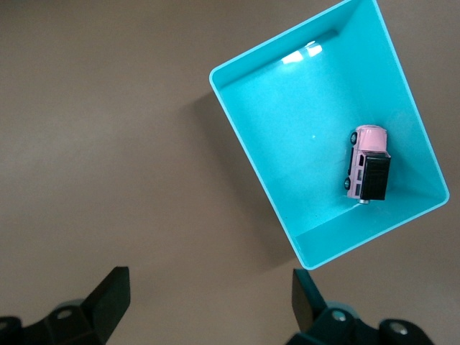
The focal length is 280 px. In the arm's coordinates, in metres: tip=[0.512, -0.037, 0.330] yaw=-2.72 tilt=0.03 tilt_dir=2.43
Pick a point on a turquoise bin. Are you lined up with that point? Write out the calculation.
Turquoise bin: pixel (295, 95)
Spot straight below the gripper: (221, 185)
Gap right in the image ≈ 0.118 m
Gap up in the image ≈ 0.140 m
Image right, in the arm's axes = (cos(yaw), sin(yaw)) = (cos(-2.72), sin(-2.72)) = (-0.912, -0.409)
Image up, in the arm's axes = (-sin(yaw), cos(yaw)) = (0.409, -0.912)
Move = gap right × image right + gap up × image up = 0.118 × (-0.912, -0.409) + 0.140 × (0.409, -0.912) = (-0.050, -0.176) m
New position = tip + move = (0.512, -0.037) + (-0.050, -0.176) = (0.462, -0.213) m
Length of the move = √((-0.050)² + (-0.176)²) = 0.183 m
Lined up (within 0.02 m)? 0.183 ≥ 0.02, so no
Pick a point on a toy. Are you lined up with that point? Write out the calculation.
Toy: pixel (366, 181)
Spot straight below the gripper: (221, 185)
Gap right in the image ≈ 0.215 m
Gap up in the image ≈ 0.010 m
Image right, in the arm's axes = (cos(yaw), sin(yaw)) = (cos(-2.72), sin(-2.72)) = (-0.912, -0.409)
Image up, in the arm's axes = (-sin(yaw), cos(yaw)) = (0.409, -0.912)
Move = gap right × image right + gap up × image up = 0.215 × (-0.912, -0.409) + 0.010 × (0.409, -0.912) = (-0.192, -0.097) m
New position = tip + move = (0.512, -0.037) + (-0.192, -0.097) = (0.320, -0.134) m
Length of the move = √((-0.192)² + (-0.097)²) = 0.215 m
Lined up (within 0.02 m)? 0.215 ≥ 0.02, so no
